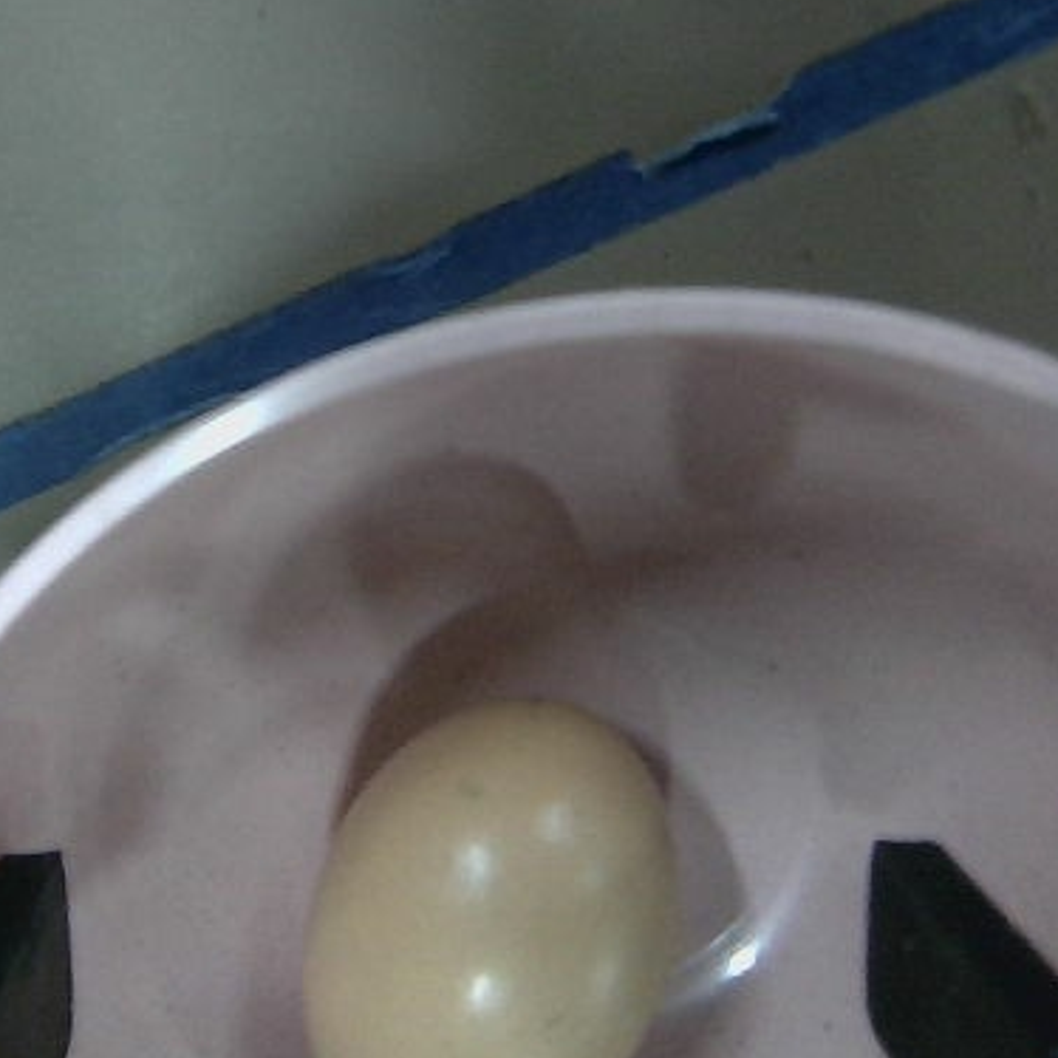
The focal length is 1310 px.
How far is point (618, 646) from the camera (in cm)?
17.2
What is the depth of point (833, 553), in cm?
15.9
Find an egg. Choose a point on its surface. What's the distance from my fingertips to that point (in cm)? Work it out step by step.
Where the fingertips would meet: at (456, 881), depth ≈ 16.0 cm
Egg: at (490, 946), depth ≈ 14.4 cm
Forward = object depth - fingertip depth = 14.4 - 16.0 = -1.6 cm
Right of the fingertips ≈ 0.3 cm
Down from the fingertips ≈ 0.1 cm
Total distance = √(forward² + right² + down²) = √((-1.6)² + 0.3² + 0.1²) = 1.6 cm
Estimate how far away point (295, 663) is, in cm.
16.9
